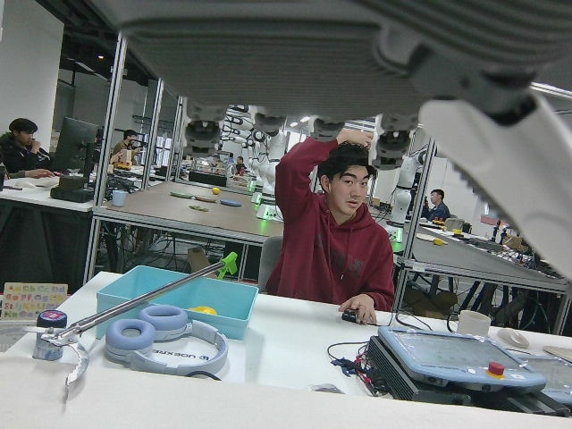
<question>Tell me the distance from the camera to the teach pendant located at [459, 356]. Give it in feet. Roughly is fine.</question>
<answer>About 3 feet</answer>
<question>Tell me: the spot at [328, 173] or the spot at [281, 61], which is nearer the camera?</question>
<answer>The spot at [281, 61]</answer>
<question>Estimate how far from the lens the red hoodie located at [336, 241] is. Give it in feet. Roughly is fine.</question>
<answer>About 5 feet</answer>
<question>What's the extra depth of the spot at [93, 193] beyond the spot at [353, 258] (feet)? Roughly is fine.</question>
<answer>About 3 feet</answer>
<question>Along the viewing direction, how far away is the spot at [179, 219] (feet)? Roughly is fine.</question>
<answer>About 8 feet</answer>
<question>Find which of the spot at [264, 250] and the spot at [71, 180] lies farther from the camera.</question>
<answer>The spot at [71, 180]</answer>
